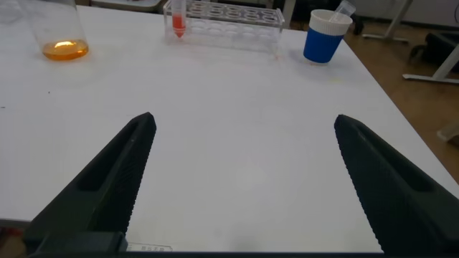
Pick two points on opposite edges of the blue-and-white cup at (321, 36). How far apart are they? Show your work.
True size ≈ 6.5 cm
Edges: (307, 33), (340, 40)
Size in the image = √((340 - 307)² + (40 - 33)²) = 34 px
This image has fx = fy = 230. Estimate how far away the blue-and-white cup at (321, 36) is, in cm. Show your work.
Distance from the camera = focal length · true size / size in the image = 230 · 6.5 / 34 = 44.0 cm
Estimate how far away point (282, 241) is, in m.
0.225
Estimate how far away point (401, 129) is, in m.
0.366
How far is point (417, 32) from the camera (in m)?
3.059
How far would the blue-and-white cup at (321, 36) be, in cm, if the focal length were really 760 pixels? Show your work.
Distance from the camera = focal length · true size / size in the image = 760 · 6.5 / 34 = 145.3 cm
